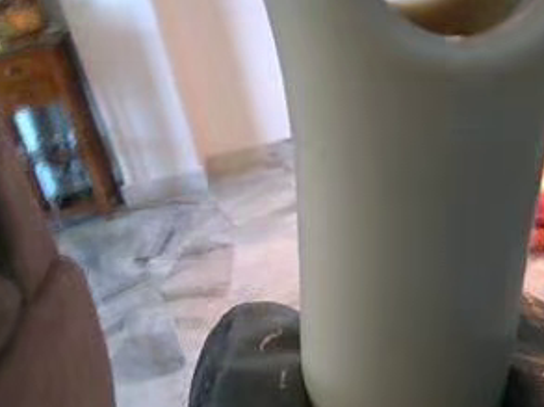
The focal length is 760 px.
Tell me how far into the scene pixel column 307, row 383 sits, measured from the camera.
69 mm
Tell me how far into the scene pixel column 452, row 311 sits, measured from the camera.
61 mm
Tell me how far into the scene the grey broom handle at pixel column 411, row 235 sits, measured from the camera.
59 mm
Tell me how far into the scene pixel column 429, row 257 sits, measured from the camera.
60 mm
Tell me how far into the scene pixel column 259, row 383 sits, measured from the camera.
68 mm
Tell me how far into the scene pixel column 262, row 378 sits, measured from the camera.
68 mm
